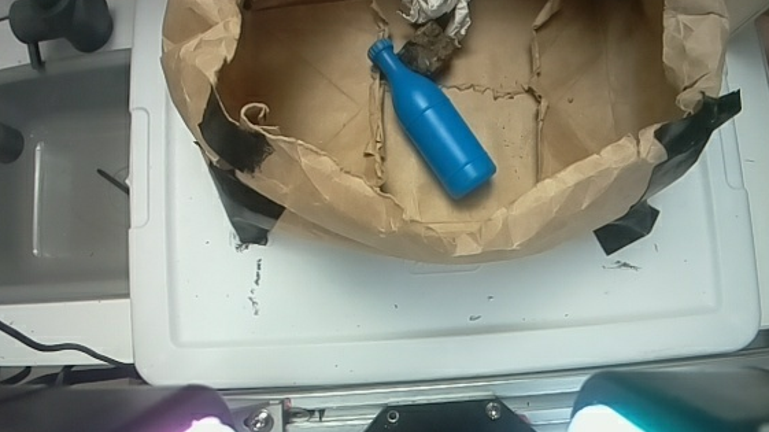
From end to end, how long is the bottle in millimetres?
117 millimetres
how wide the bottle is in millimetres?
33 millimetres
